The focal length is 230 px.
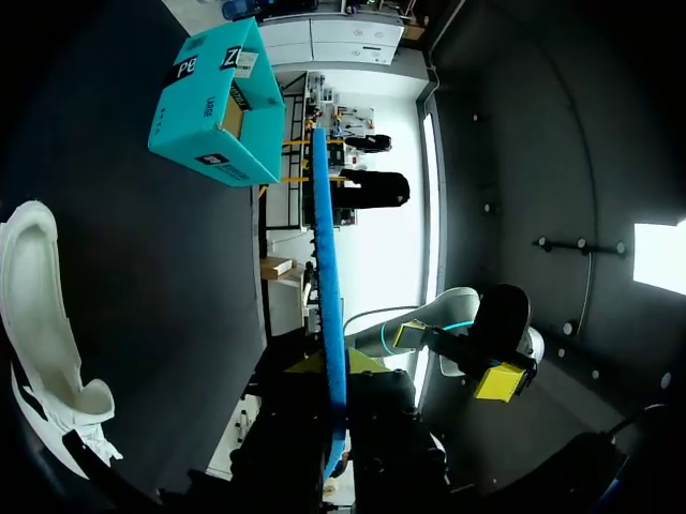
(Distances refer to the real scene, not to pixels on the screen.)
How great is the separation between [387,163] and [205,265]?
10.379 feet

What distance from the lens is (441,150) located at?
2.697 metres

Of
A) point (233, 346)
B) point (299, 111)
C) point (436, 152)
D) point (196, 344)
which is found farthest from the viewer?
point (299, 111)

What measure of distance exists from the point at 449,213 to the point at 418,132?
147.3 cm

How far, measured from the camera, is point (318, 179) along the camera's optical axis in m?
0.082

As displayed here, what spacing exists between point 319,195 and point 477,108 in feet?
12.787

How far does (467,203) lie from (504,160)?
2.895 ft

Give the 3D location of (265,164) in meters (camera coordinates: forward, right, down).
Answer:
(0.618, -0.231, -0.300)

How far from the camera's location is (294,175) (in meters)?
3.075

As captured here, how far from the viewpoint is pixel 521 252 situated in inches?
82.75

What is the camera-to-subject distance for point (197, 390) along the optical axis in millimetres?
380

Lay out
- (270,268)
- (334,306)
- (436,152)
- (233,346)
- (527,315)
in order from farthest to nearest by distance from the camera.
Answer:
(436,152)
(270,268)
(233,346)
(527,315)
(334,306)

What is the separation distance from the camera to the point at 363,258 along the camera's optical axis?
10.494ft

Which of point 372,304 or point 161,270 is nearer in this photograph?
point 161,270

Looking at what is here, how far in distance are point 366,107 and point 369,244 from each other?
221.0 cm

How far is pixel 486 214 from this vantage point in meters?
2.726

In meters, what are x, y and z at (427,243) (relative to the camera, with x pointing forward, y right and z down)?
(3.280, 1.311, -0.290)

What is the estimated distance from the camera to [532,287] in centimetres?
190.4

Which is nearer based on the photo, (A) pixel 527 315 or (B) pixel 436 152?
(A) pixel 527 315

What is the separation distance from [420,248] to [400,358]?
183.4cm

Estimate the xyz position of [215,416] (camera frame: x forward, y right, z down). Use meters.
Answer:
(0.426, -0.329, 0.404)

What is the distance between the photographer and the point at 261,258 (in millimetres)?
2907

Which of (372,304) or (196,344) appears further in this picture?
(372,304)
